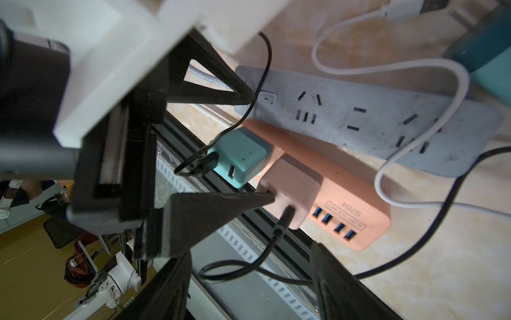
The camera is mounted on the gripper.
Q: left/right + up/down from the gripper's centerline to the grey power strip at (368,118)
Measure in cm. Don't use digits.
A: eight centimetres to the right; five centimetres up
Q: Is the peach power strip at (350,211) leftwards compared to the claw? Write 1 for yes and 0 for no.
A: 0
Q: camera image wise should i go up or down to be aiming at the teal charger at (243,151)
A: up
